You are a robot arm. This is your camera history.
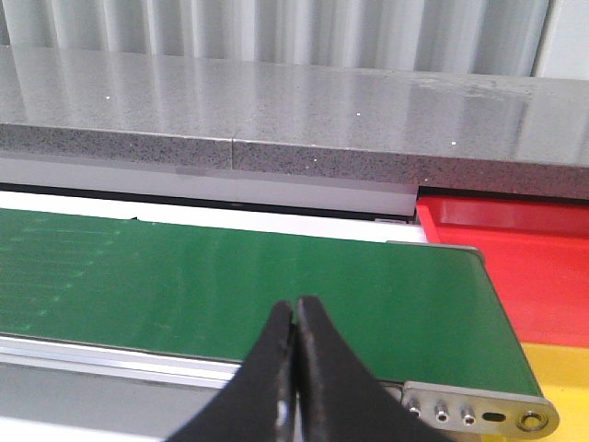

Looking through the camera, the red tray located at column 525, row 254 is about 48.6 centimeters away.
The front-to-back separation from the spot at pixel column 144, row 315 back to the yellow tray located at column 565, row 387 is 4.2 centimeters.
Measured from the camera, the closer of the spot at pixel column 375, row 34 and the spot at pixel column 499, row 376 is the spot at pixel column 499, row 376.
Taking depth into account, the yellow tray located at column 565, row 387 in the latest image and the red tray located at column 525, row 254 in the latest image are 19.0 centimeters apart.
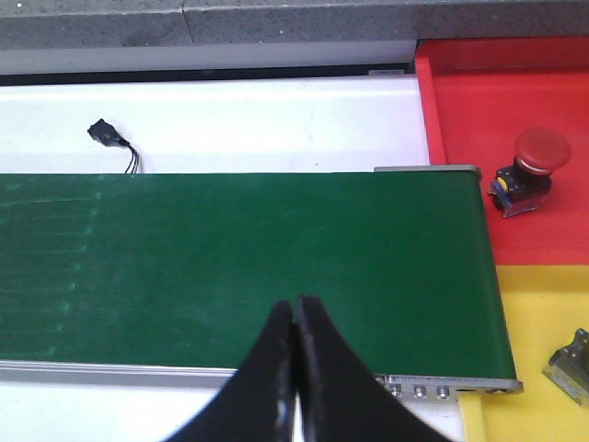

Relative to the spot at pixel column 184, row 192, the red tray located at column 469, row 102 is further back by 10.5 centimeters.
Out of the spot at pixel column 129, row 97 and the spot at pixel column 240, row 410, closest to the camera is the spot at pixel column 240, row 410.
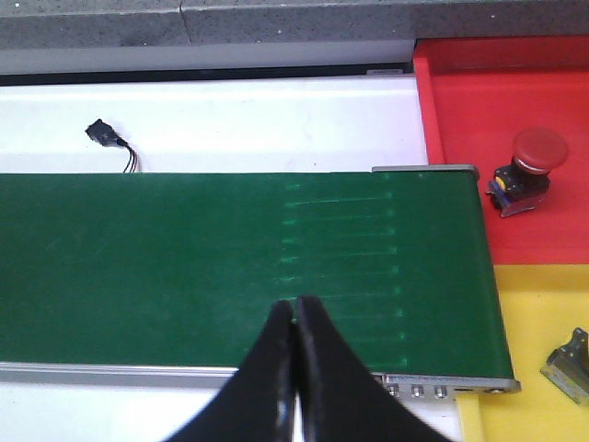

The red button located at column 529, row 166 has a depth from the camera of 32.8 centimeters.
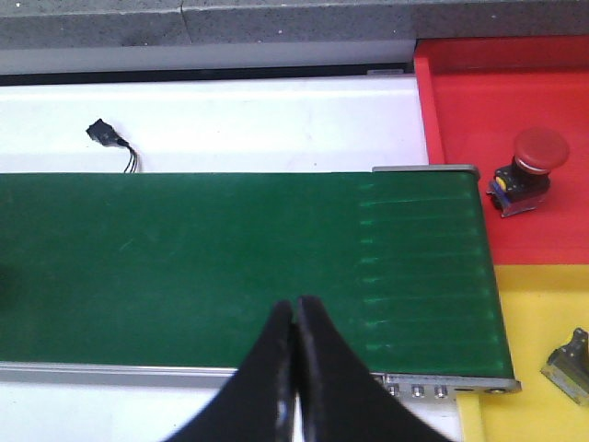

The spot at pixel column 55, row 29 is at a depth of 44.2 centimeters.
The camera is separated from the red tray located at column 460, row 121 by 43.8 centimeters.
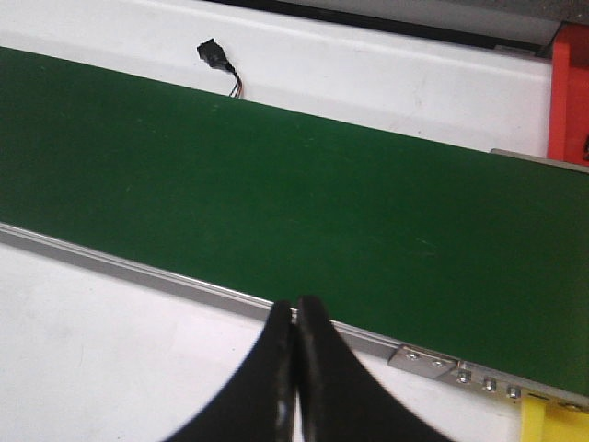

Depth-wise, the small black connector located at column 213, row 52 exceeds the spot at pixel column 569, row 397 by 20.3 centimeters.
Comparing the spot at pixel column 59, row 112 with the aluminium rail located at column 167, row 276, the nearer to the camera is the aluminium rail located at column 167, row 276.
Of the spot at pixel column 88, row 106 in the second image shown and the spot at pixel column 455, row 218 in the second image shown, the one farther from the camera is the spot at pixel column 88, row 106 in the second image shown.
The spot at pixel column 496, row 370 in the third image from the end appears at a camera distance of 26.2 centimeters.
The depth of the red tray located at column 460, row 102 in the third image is 44.9 centimeters.
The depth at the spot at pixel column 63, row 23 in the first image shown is 99.5 centimeters.
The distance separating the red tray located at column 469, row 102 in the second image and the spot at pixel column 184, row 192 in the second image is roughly 29.3 centimeters.
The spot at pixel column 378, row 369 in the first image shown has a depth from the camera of 24.6 centimeters.
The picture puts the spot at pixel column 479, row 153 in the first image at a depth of 50.2 centimeters.
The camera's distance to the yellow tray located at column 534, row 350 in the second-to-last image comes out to 32.5 centimeters.
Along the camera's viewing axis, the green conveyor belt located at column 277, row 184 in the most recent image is 31.7 centimeters out.
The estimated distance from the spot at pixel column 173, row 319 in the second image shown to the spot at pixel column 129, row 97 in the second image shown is 29.5 centimeters.
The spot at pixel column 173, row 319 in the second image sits 29.5 centimeters from the camera.
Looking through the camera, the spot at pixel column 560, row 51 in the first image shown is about 91.2 centimeters away.
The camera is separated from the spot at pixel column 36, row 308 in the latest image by 35.7 centimeters.
